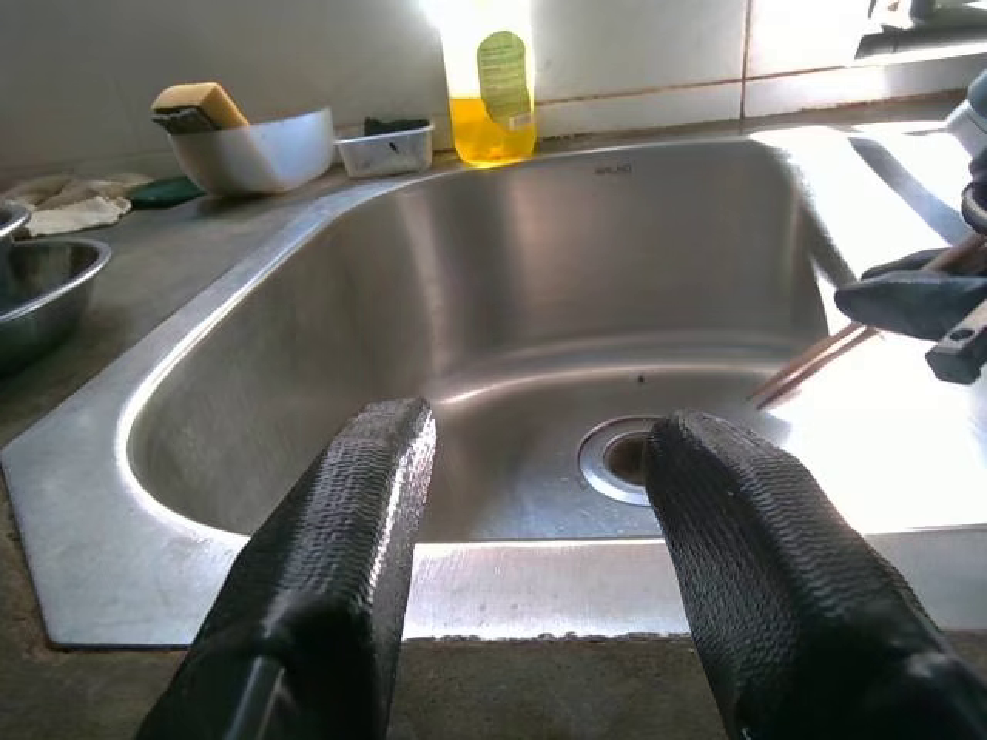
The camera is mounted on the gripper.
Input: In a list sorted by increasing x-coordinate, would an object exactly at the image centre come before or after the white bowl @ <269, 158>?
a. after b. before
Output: a. after
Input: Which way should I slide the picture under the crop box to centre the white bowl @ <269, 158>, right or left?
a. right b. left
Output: a. right
